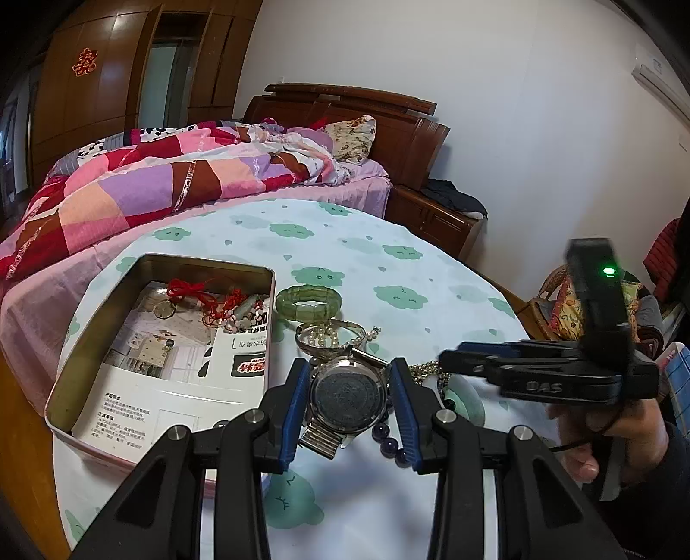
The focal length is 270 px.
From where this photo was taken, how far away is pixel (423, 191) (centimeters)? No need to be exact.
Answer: roughly 148 cm
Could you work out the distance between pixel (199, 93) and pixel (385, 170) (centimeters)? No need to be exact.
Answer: roughly 250 cm
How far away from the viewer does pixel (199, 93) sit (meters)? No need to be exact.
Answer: roughly 1.99 m
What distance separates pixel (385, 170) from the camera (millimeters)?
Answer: roughly 1560 mm
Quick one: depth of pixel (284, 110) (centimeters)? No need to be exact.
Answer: roughly 188 cm
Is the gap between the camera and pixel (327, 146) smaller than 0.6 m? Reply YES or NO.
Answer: NO
